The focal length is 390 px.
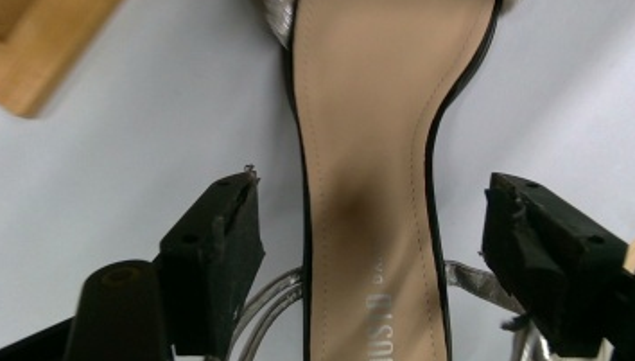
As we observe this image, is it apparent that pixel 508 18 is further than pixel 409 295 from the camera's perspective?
Yes

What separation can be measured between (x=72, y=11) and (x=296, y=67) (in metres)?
0.092

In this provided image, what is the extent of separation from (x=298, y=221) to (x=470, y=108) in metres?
0.092

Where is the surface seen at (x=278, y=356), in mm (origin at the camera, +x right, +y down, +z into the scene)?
(-18, 82, 182)

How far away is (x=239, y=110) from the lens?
0.170 m

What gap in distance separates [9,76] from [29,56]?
1.1 cm

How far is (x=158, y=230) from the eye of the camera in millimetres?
176

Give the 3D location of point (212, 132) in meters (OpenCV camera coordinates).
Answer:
(-0.045, -0.021, 0.171)

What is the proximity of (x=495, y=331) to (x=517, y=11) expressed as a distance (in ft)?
0.483

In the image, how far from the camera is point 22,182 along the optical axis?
17.3cm

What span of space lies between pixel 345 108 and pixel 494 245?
7.6 cm

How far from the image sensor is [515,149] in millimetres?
172

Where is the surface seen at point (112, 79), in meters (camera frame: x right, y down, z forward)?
(-0.086, -0.042, 0.168)

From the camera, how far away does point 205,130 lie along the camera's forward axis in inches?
6.73

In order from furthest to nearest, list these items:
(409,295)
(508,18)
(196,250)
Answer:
1. (508,18)
2. (409,295)
3. (196,250)

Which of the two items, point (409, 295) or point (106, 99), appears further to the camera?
point (106, 99)

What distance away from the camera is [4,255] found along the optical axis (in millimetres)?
177

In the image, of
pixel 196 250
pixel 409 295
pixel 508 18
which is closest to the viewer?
pixel 196 250

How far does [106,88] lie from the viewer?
0.168m

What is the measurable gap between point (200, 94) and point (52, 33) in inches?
2.33

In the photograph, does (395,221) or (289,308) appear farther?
(289,308)

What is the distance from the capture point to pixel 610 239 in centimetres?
6.8

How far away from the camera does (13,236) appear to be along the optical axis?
176mm
